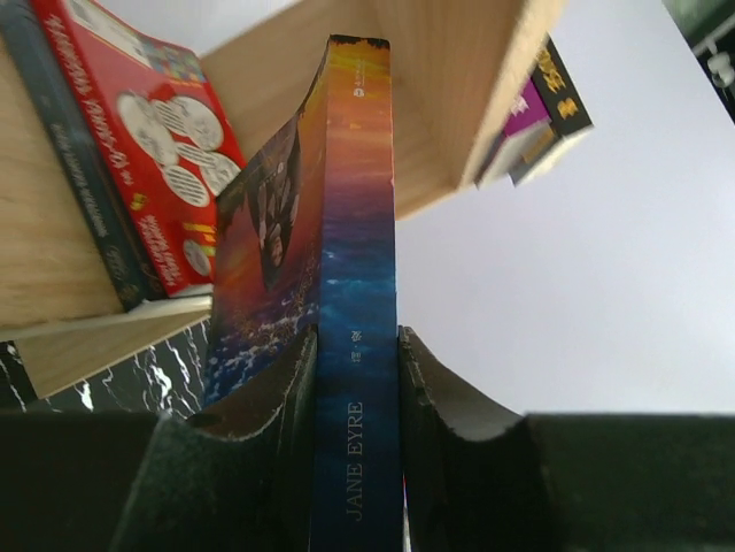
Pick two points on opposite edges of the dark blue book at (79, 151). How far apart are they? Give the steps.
True size ≈ 1.9 cm
Edges: (60, 160), (95, 144)
Size in pixels = √((95 − 60)² + (160 − 144)²) = 38 px
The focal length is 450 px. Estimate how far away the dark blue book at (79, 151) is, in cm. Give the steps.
Distance from the camera = focal length × true size / size in pixels = 450 × 1.9 / 38 = 22.5 cm
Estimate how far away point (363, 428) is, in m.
0.121
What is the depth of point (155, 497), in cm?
3.3
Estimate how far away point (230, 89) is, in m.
0.374
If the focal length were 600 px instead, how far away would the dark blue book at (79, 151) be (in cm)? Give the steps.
Distance from the camera = focal length × true size / size in pixels = 600 × 1.9 / 38 = 30.0 cm
